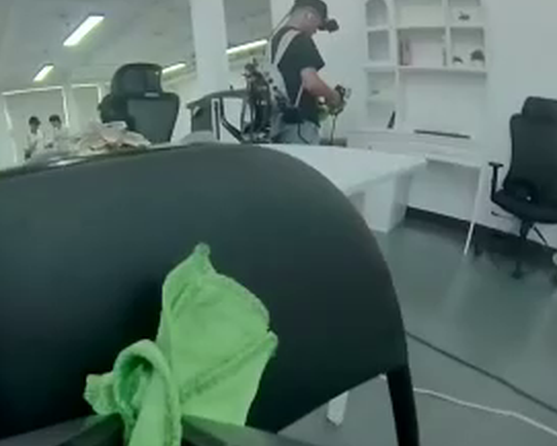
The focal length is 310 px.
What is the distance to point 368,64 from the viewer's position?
8.403 ft

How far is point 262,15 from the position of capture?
4.34 m

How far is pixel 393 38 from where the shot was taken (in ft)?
7.84

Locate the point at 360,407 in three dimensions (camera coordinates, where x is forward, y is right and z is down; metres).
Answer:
(0.917, 0.290, 0.550)

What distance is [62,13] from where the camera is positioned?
2746 mm

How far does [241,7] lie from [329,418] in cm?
462.3

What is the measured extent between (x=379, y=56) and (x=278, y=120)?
142.9 cm

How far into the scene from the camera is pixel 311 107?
5.739ft

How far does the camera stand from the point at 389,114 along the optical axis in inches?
102.75

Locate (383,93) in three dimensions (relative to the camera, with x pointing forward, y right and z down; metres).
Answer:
(2.618, 0.887, -1.030)

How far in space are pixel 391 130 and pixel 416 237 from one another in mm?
791

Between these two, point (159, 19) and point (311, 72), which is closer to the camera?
point (311, 72)

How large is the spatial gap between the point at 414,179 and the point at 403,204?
0.23 metres

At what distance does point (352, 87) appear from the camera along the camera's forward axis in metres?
2.73

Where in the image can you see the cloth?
(175,340)

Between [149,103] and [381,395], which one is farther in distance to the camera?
[149,103]

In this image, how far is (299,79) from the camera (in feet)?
5.50

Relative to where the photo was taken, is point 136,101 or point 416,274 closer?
point 136,101
